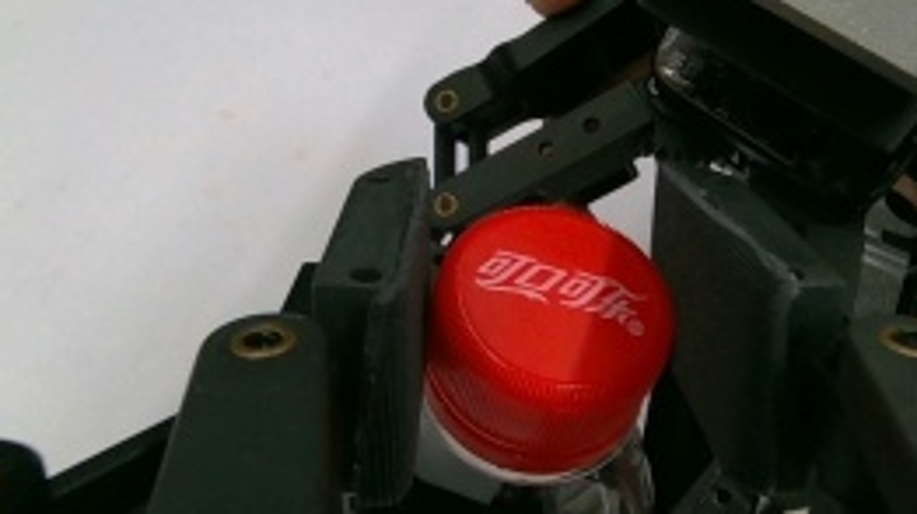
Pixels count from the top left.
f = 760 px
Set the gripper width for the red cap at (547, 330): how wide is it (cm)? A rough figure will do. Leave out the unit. 3
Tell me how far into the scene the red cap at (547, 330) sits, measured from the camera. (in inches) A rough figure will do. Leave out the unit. 4
